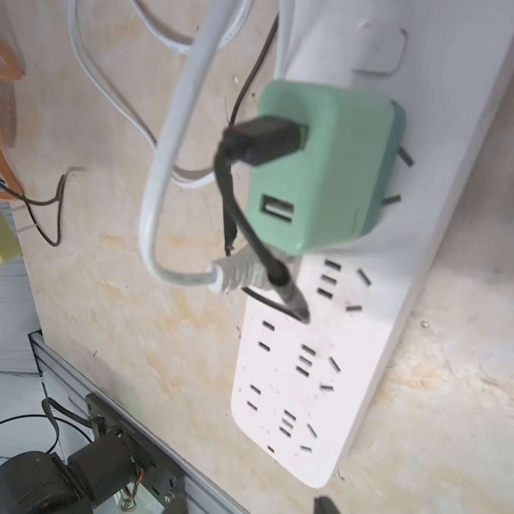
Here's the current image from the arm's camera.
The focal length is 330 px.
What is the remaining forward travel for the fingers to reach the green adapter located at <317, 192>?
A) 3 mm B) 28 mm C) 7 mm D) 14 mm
B
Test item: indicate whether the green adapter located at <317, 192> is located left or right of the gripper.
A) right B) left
A
